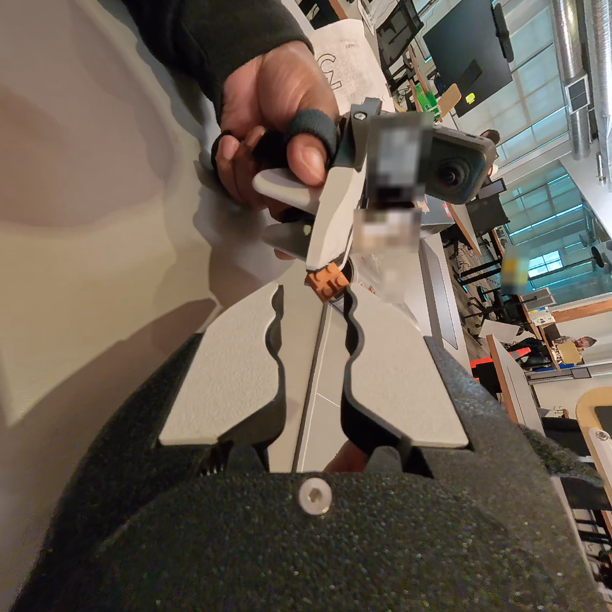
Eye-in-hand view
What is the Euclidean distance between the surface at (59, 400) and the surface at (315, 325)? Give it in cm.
18.1
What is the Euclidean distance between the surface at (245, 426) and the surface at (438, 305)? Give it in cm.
57.0
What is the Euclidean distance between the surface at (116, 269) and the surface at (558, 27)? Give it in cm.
759.1
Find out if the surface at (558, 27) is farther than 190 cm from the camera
yes
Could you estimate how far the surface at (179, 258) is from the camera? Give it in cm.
18.3
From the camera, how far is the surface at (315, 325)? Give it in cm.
26.0
